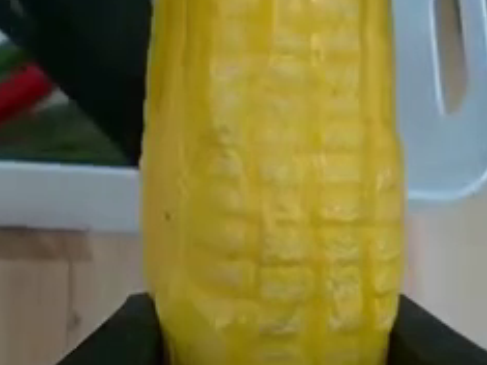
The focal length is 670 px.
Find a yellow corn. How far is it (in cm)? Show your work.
Position in the image: (278, 189)
Edges: (144, 205), (405, 205)
Size in the image = 405 - 144 = 261 px
Actual size: about 3.5 cm
Distance = focal length * actual size / size in the image = 670 * 3.5 / 261 = 9.0 cm
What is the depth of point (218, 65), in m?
0.084
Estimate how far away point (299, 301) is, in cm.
8.4
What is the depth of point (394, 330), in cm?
9.0
